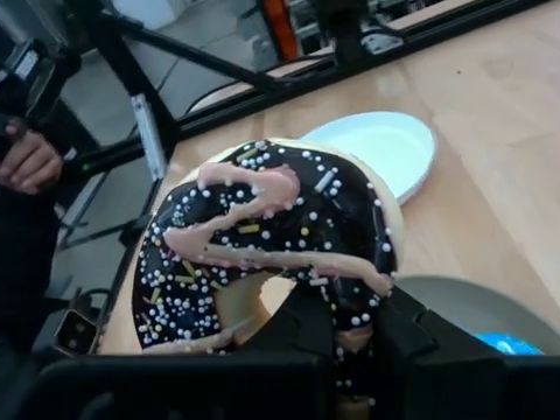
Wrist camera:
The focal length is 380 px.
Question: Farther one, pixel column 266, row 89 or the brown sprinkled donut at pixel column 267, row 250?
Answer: pixel column 266, row 89

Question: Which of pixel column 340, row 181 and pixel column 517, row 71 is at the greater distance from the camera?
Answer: pixel column 517, row 71

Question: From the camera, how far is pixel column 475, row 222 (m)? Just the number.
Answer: 0.321

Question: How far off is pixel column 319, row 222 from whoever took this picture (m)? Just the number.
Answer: 0.082

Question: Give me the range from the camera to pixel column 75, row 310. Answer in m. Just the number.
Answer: 0.390

